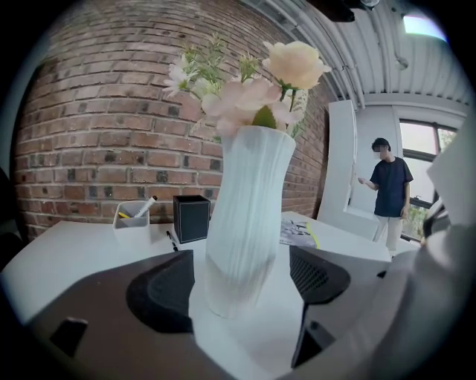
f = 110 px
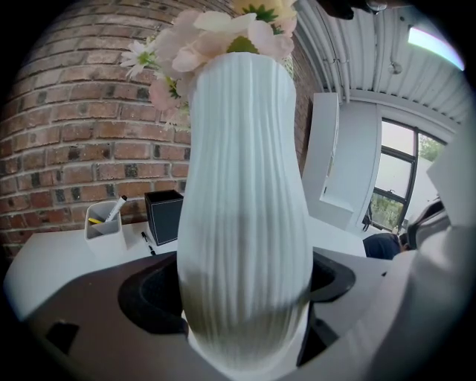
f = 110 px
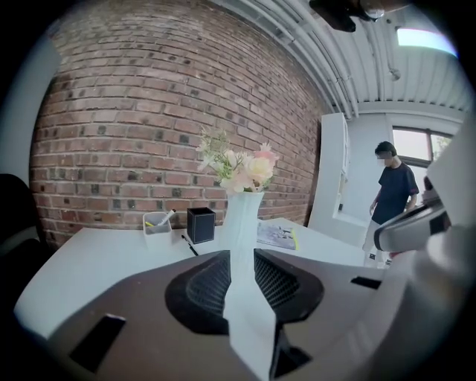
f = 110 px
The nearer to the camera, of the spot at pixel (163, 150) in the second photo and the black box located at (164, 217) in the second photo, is the black box located at (164, 217) in the second photo.
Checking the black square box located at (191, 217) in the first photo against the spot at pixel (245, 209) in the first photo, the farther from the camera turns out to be the black square box located at (191, 217) in the first photo.
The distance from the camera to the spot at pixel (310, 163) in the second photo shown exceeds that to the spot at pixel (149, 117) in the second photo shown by seventy-seven centimetres.
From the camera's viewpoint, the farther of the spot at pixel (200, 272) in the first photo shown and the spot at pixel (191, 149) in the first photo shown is the spot at pixel (191, 149) in the first photo shown.
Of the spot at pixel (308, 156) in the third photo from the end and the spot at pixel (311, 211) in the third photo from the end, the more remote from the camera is the spot at pixel (311, 211) in the third photo from the end.
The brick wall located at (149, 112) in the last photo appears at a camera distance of thirty-two centimetres.
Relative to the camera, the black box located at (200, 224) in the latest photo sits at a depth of thirty-eight centimetres.
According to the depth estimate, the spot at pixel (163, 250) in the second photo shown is twenty-two centimetres from the camera.
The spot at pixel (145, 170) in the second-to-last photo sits twenty-eight centimetres from the camera.
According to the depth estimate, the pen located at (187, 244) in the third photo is thirty-seven centimetres from the camera.
